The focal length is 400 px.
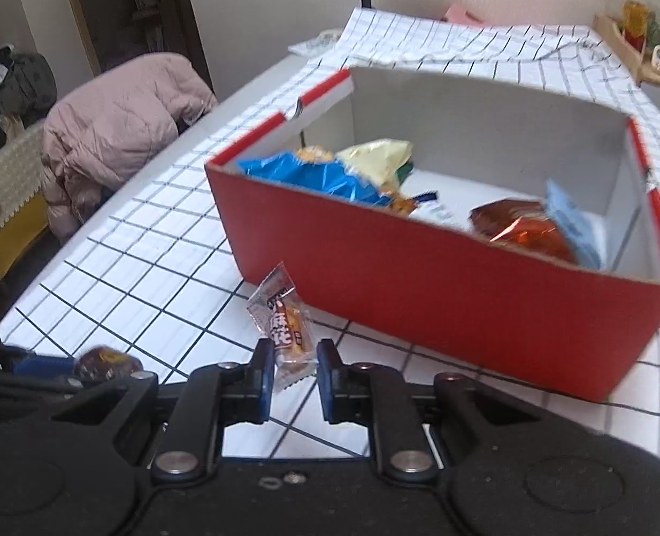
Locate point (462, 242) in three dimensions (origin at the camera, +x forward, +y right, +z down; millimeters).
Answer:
(173, 60, -11)

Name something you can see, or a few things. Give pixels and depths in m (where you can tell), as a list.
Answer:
- yellow bag (376, 157): 0.313 m
- blue bag (320, 176): 0.225 m
- orange-brown packet (518, 224): 0.243 m
- red box (438, 296): 0.210 m
- clear-wrapped twist snack (285, 324)

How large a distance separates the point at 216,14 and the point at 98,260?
113.4 centimetres

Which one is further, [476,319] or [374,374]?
[476,319]

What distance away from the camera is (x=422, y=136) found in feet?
1.24

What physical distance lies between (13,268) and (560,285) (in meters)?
2.03

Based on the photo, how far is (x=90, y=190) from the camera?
975mm

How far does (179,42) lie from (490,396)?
3.03 meters

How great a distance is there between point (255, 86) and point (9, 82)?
63.73 inches

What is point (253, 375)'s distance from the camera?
10.3 centimetres

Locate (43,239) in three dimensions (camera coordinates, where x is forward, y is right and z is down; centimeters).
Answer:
(154.9, -136.4, -12.8)

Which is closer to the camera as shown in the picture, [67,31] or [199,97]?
[199,97]

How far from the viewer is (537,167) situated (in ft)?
1.09

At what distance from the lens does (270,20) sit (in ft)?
3.54

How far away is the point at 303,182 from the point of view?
0.23 m

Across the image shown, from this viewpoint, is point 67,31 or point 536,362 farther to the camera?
point 67,31

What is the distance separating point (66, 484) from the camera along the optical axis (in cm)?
4.3

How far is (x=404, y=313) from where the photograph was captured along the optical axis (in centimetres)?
23.8
